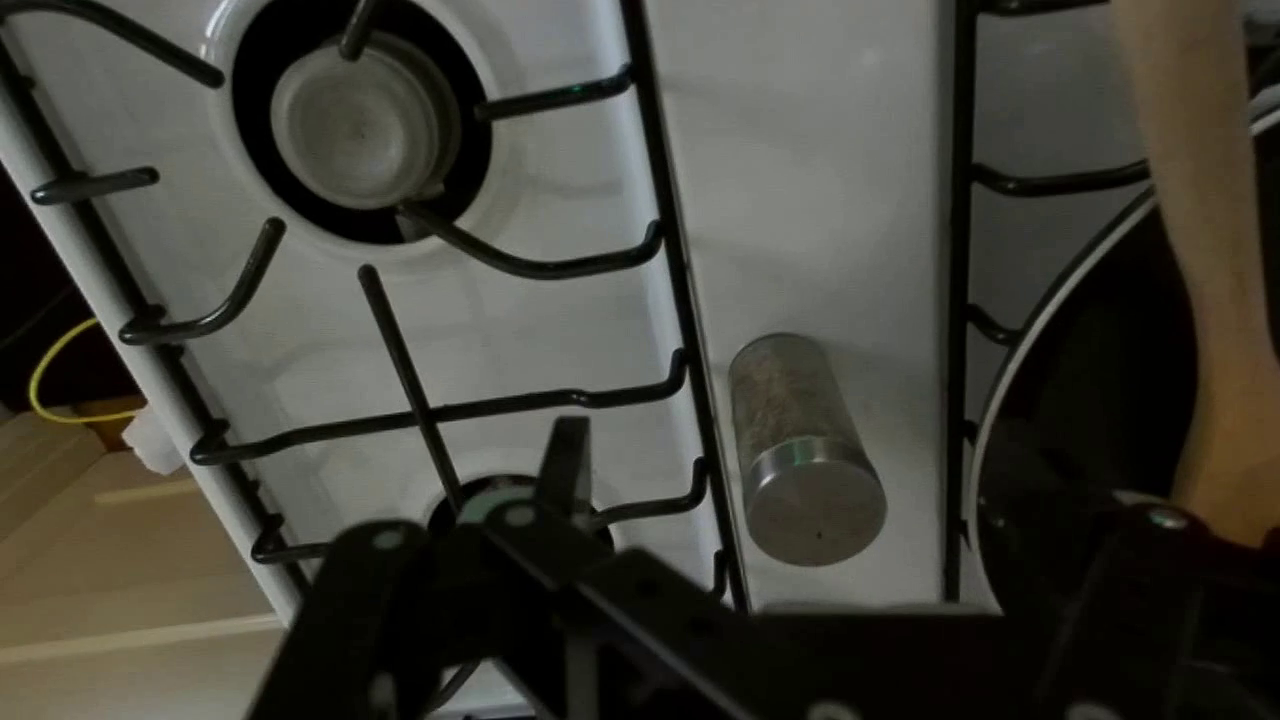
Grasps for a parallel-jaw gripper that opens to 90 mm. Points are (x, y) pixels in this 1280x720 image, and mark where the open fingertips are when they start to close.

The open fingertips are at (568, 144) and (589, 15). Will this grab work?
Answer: Yes

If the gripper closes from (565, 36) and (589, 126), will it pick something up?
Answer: Yes

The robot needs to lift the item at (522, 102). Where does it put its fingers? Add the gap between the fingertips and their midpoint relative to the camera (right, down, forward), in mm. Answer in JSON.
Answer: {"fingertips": [[552, 42], [570, 125]], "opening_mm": 29, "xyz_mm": [-30, -100, 264]}

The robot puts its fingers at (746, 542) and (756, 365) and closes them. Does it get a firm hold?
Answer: Yes

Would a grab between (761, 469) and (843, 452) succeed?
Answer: No

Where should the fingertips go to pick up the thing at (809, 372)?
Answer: [[709, 480], [898, 440]]

